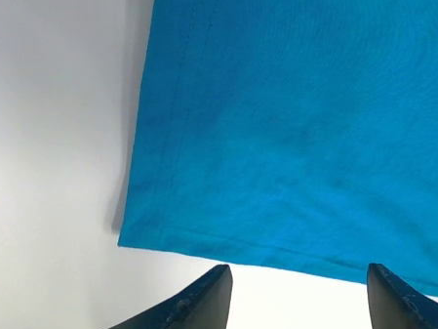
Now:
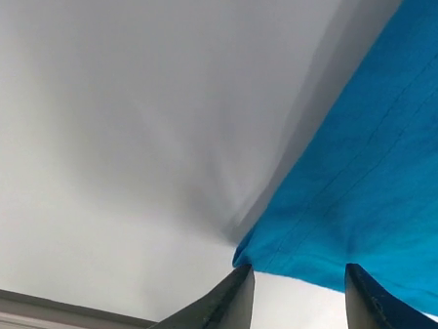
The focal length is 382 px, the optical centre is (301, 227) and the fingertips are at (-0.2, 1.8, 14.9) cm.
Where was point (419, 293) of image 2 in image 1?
[273, 250]
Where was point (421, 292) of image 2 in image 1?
[274, 249]
